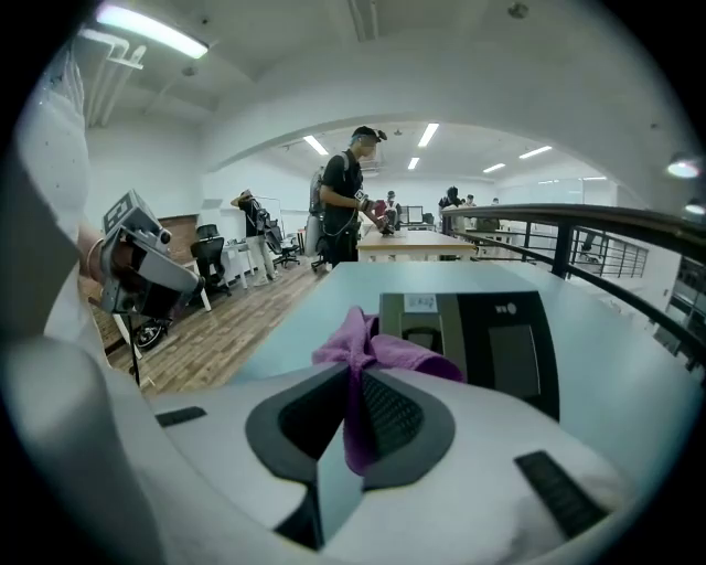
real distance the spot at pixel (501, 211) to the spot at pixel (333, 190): 111 centimeters.
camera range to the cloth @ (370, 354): 11 centimeters.
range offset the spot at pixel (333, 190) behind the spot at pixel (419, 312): 101 centimeters.
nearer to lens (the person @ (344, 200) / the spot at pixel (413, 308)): The spot at pixel (413, 308).
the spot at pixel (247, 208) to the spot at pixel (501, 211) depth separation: 171 centimeters.
